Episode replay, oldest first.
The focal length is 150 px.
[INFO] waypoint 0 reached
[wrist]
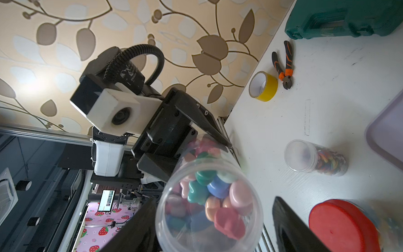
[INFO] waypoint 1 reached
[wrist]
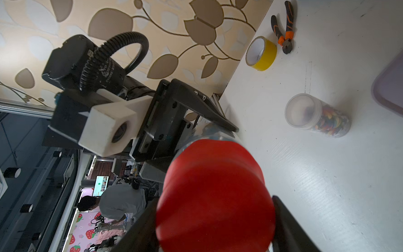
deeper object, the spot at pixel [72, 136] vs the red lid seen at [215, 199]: The spot at pixel [72, 136].
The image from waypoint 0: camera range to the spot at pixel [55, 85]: 0.625 m.
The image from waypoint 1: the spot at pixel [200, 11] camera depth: 0.553 m.
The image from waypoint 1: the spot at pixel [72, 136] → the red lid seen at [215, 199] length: 0.103 m.
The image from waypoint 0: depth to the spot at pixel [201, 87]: 0.712 m.
